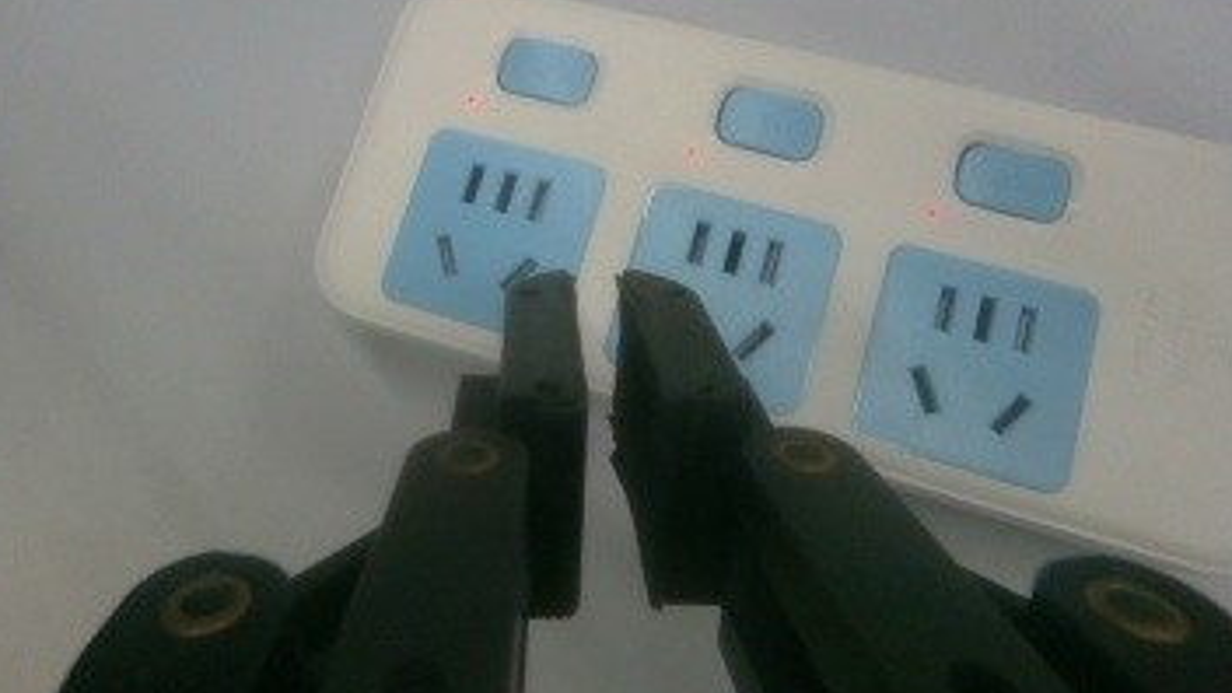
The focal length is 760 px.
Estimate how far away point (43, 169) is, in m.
0.185
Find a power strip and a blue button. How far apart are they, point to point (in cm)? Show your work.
Power strip: at (967, 257), depth ~ 12.8 cm
Blue button: at (1016, 183), depth ~ 12.9 cm
Offset in the image plane ~ 1.6 cm
Depth offset = 12.9 - 12.8 = 0.1 cm
Distance = sqrt(offset in the image plane**2 + depth offset**2) = sqrt(1.6**2 + 0.1**2) = 1.6 cm
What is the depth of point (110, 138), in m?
0.185
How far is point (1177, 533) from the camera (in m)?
0.117
